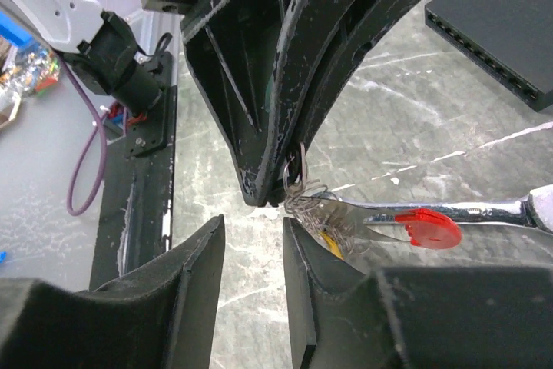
[request] Moving the wrench at [497, 210] the greatest distance sideways to touch a side border, which border, left or right, would it touch?
[reply] Left.
[request] If this photo were printed across a two-page spread, which page would the wrench at [497, 210] be on, left or right?
[reply] Right.
